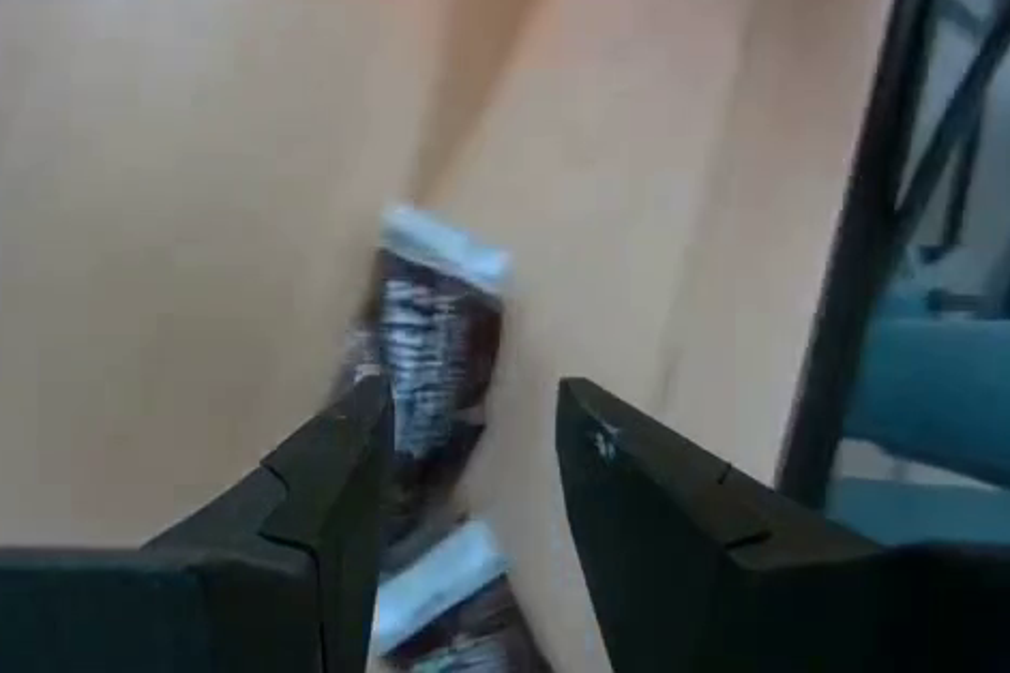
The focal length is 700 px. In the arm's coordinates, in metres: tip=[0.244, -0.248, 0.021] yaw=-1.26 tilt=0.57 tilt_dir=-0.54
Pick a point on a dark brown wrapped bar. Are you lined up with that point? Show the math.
Dark brown wrapped bar: at (425, 363)
Where the gripper would land: (421, 397)
Gap right in the picture ≈ 0.001 m
Gap up in the picture ≈ 0.006 m
Picture right, in the arm's axes = (cos(yaw), sin(yaw)) = (cos(-1.26), sin(-1.26)) = (0.306, -0.952)
Picture up, in the arm's axes = (-sin(yaw), cos(yaw)) = (0.952, 0.306)
Move = gap right × picture right + gap up × picture up = 0.001 × (0.306, -0.952) + 0.006 × (0.952, 0.306) = (0.006, 0.001) m
Target = tip + move = (0.244, -0.248) + (0.006, 0.001) = (0.250, -0.247) m
Distance to move = √(0.006² + 0.001²) = 0.006 m
Lined up (within 0.02 m)? 0.006 < 0.02, so yes
